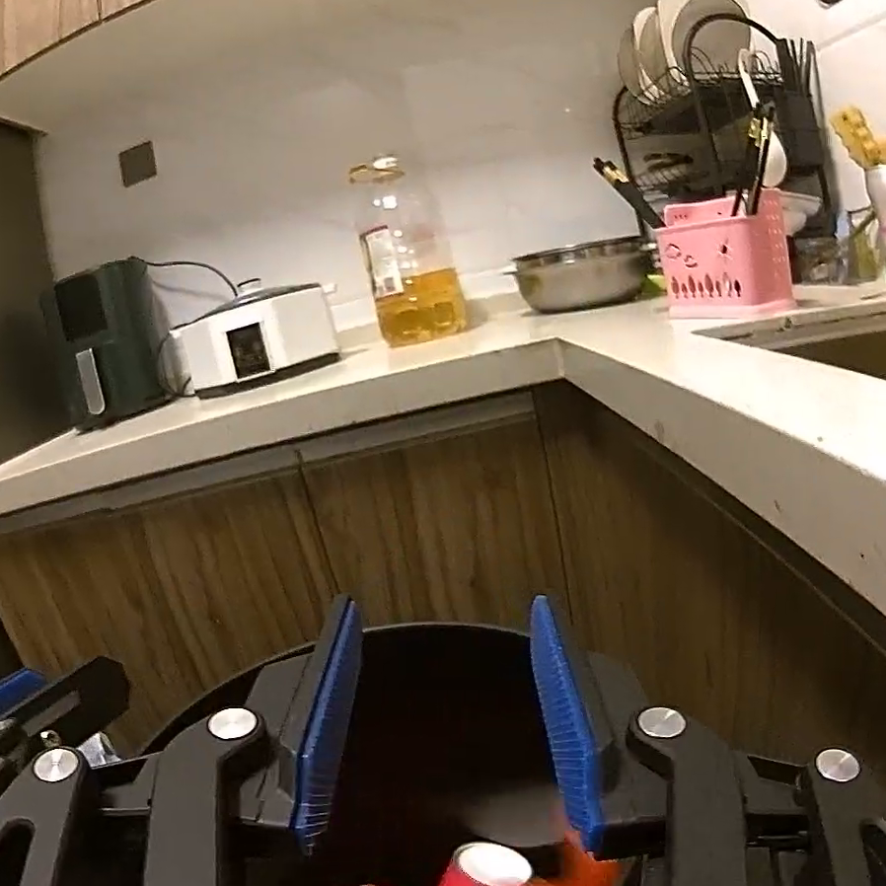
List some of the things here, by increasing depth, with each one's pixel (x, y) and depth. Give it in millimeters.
- pink plastic basket: [715, 261], 579 mm
- stainless steel bowl: [585, 275], 970 mm
- black air fryer: [102, 326], 971 mm
- glass oil bottle: [418, 296], 984 mm
- black dish rack: [684, 138], 1082 mm

